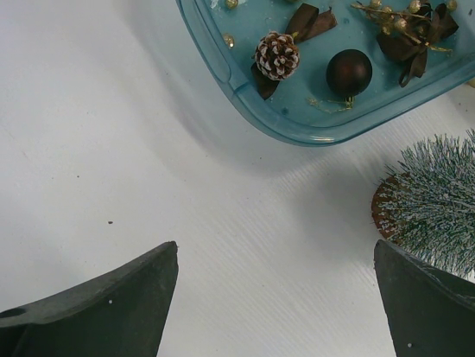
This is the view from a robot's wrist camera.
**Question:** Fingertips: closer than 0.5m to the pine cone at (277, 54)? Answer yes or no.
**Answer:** yes

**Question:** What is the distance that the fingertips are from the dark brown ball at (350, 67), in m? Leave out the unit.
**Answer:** 0.257

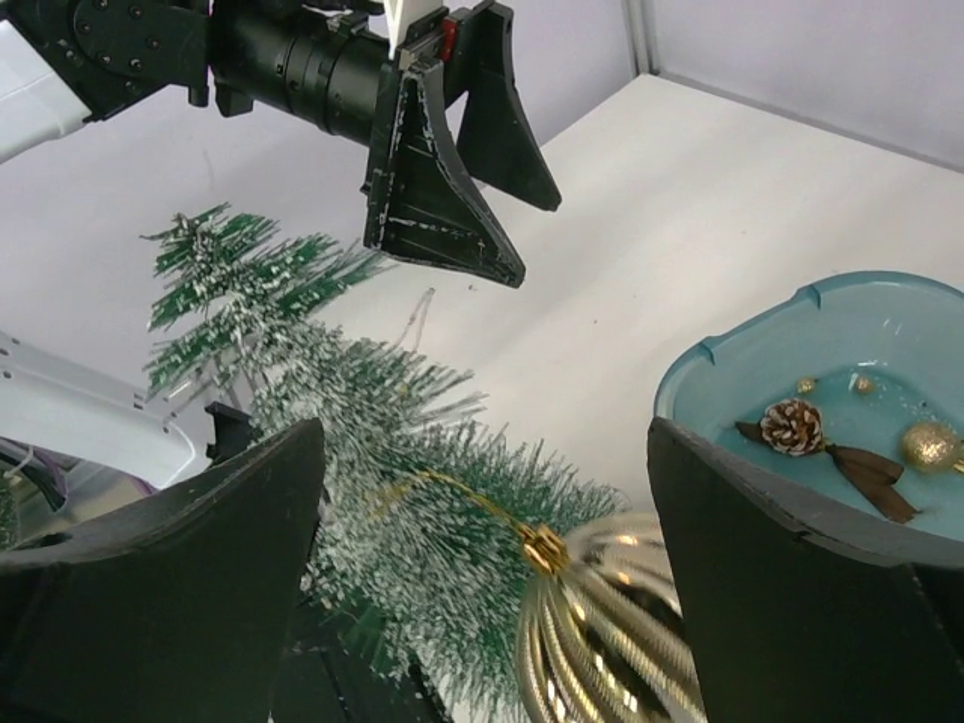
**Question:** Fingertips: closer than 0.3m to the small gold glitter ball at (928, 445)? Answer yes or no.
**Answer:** no

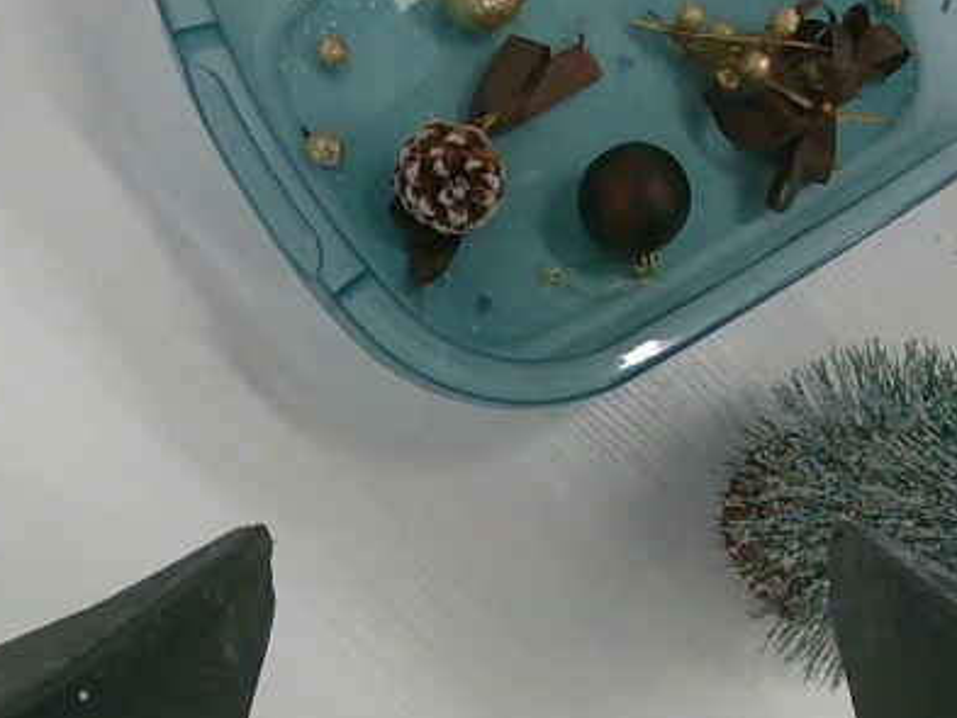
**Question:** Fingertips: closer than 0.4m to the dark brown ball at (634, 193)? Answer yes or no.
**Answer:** yes

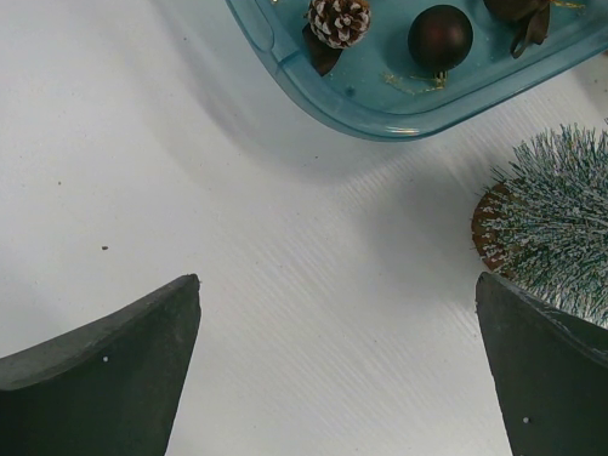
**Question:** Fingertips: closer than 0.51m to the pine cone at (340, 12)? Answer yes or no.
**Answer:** yes

